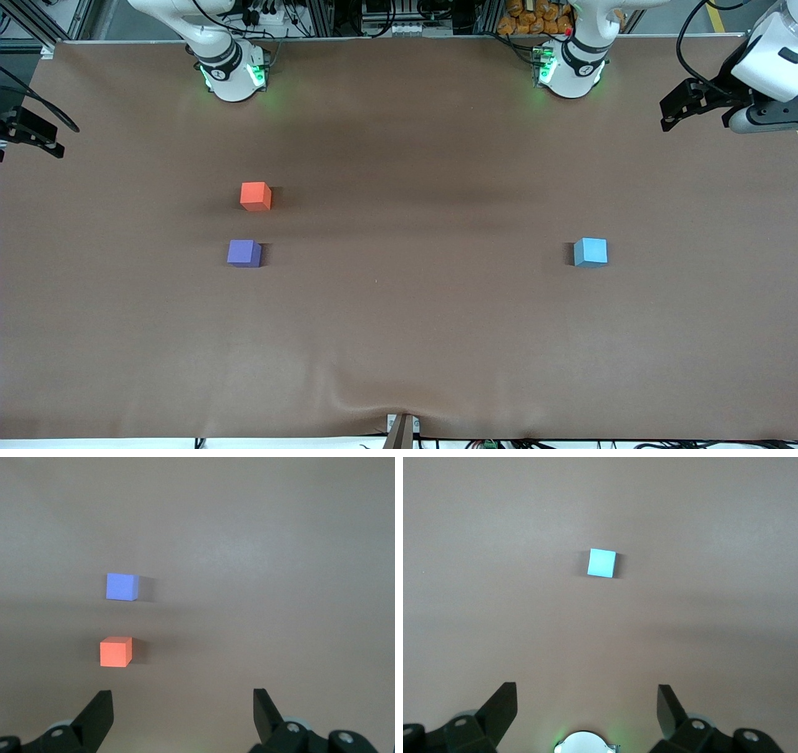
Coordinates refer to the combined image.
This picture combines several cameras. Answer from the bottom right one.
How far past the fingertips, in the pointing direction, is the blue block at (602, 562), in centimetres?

41.4 centimetres.

